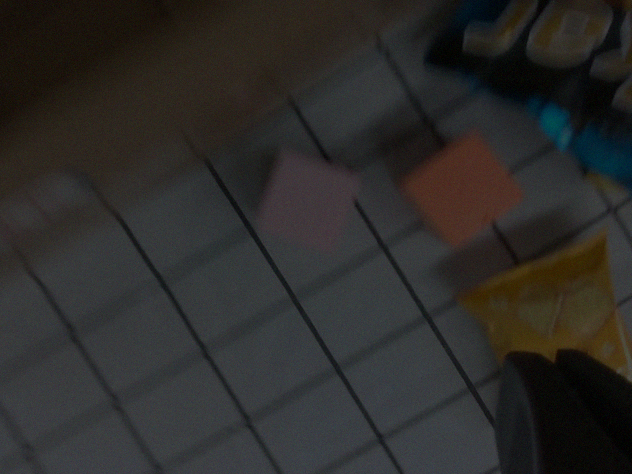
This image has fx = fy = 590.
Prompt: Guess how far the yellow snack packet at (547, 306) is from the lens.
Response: 10.2 inches

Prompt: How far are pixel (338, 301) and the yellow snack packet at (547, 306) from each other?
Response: 3.6 inches

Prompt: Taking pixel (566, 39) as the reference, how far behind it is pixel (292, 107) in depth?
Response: 1.8 inches

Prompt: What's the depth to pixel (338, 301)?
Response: 10.9 inches

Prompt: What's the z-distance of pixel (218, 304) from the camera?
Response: 10.9 inches

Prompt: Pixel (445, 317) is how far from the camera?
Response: 10.9 inches

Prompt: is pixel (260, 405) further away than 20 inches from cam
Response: no

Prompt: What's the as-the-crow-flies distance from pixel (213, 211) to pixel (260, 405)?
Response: 3.6 inches

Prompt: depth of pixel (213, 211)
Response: 10.9 inches

